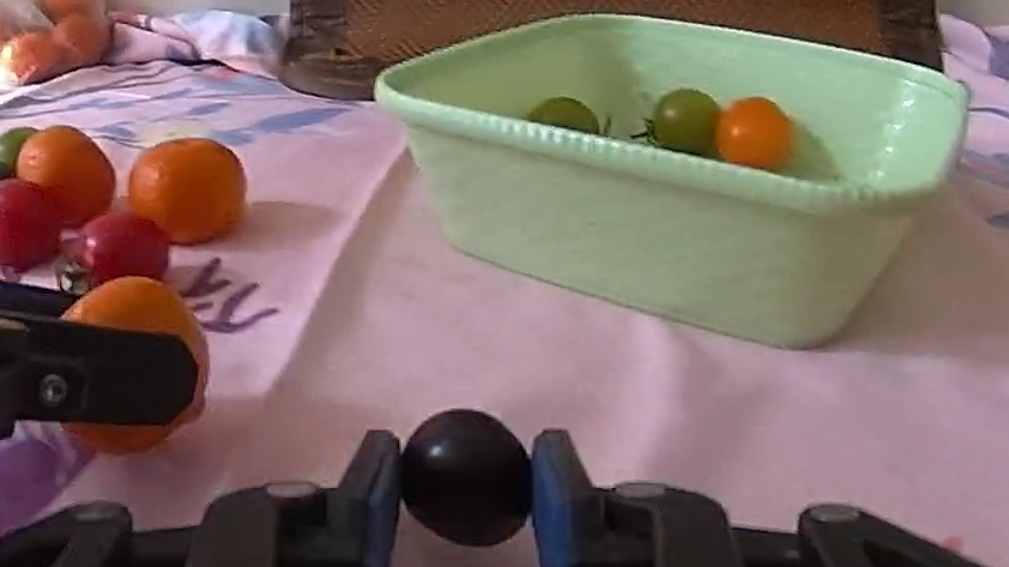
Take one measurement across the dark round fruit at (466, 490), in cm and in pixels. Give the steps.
Physical span ~ 2.1 cm
Edge pixels: (466, 410), (466, 546)
Span in pixels = 546 - 410 = 136 px
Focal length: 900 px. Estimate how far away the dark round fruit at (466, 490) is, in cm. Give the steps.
Distance from the camera = focal length * physical span / span in pixels = 900 * 2.1 / 136 = 13.9 cm
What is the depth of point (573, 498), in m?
0.105
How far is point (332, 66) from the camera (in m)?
0.489
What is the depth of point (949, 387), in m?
0.209
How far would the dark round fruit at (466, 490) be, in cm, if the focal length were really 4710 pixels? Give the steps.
Distance from the camera = focal length * physical span / span in pixels = 4710 * 2.1 / 136 = 72.7 cm
